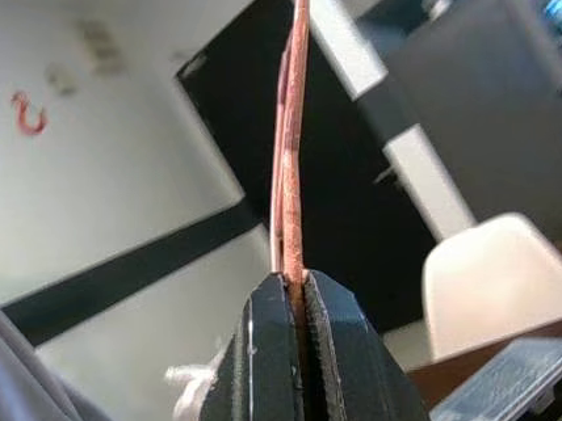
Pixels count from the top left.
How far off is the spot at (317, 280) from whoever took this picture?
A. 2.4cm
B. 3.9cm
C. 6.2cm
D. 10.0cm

D

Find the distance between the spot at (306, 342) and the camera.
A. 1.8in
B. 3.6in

B

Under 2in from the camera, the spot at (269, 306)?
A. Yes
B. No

B

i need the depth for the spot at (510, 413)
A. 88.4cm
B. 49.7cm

B

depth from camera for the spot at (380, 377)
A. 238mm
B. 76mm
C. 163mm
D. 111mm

B

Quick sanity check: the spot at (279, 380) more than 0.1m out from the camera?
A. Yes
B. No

B

